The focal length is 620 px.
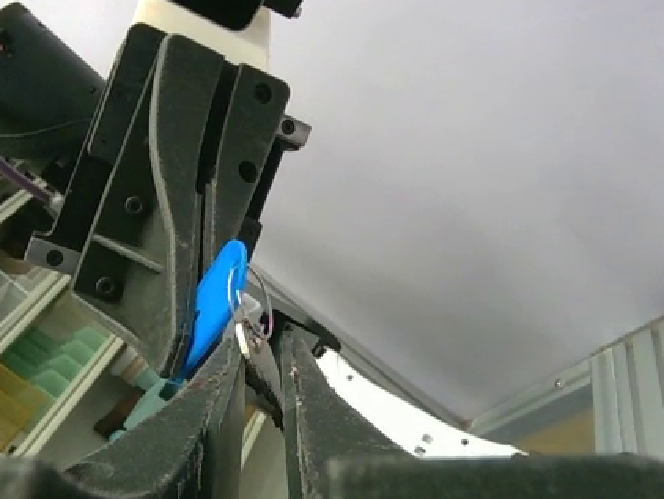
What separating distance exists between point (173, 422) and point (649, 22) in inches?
20.66

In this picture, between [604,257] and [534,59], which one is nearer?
[534,59]

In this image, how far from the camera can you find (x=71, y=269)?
0.218 m

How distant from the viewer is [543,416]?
70.4 centimetres

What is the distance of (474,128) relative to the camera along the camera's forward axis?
58.2 cm

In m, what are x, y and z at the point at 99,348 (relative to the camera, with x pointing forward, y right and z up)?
(2.176, -0.842, -0.359)

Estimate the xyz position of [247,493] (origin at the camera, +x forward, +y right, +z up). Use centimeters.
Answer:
(247.9, -34.6, -100.0)

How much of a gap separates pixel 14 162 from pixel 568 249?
51.2 centimetres

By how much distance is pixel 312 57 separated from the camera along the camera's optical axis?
585 millimetres

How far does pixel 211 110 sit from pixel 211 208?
4.0 centimetres

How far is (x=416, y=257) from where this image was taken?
2.249 ft

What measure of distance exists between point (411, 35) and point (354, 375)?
29.7 cm

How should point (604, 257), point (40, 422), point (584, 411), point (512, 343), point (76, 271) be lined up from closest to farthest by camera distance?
point (76, 271), point (604, 257), point (584, 411), point (512, 343), point (40, 422)

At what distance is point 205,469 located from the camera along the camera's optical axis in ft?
0.270

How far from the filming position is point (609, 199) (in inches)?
23.09

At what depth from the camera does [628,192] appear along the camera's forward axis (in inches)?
22.72

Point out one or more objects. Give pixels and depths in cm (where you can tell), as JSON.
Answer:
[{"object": "tag", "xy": [213, 301], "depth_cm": 16.6}, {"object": "thin silver keyring", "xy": [254, 301]}]

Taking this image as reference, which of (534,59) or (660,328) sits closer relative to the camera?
(534,59)
